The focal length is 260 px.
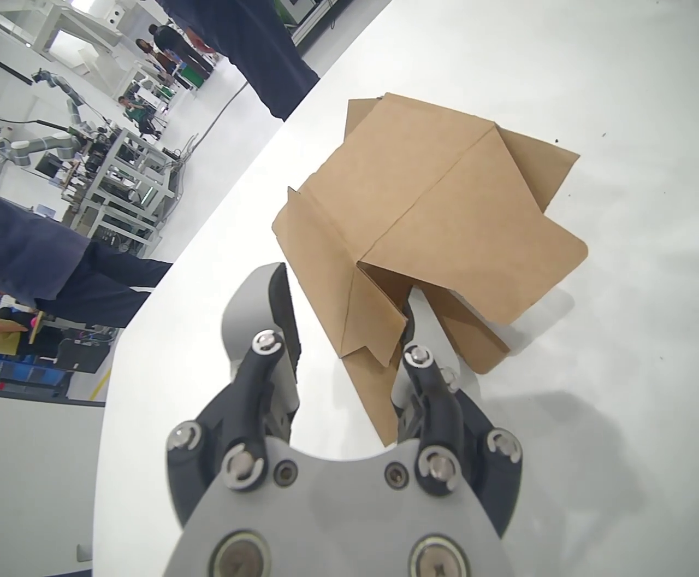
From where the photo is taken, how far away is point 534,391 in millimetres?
110

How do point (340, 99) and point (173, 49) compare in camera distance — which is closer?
point (340, 99)

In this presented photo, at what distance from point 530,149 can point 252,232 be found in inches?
11.64

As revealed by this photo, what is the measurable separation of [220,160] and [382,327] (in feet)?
10.48

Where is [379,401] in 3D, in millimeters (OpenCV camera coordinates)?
(22, 61, 145)

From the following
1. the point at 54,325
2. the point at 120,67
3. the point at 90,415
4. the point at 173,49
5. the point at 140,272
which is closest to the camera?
the point at 90,415

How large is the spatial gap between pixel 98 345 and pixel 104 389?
608 millimetres

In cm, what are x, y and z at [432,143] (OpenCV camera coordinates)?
(4.3, -6.8, 11.8)

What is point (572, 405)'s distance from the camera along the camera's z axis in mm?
101

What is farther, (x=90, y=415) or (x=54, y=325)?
(x=54, y=325)

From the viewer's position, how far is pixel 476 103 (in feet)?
0.60

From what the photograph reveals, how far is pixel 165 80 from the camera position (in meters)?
5.46

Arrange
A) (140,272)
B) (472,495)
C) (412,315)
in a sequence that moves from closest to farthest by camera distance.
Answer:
(472,495)
(412,315)
(140,272)

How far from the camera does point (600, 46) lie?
0.14 meters

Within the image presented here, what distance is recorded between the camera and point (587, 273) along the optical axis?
4.43 inches

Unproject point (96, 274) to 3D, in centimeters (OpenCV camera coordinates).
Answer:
(-102.9, -7.3, 104.8)

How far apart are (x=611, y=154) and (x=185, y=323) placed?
440 mm

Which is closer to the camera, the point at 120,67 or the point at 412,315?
the point at 412,315

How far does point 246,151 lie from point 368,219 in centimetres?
268.4

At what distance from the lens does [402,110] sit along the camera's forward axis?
13.9cm

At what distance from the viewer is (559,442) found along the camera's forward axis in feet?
0.32

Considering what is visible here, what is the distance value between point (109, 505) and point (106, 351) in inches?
150.33

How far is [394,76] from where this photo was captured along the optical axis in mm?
256
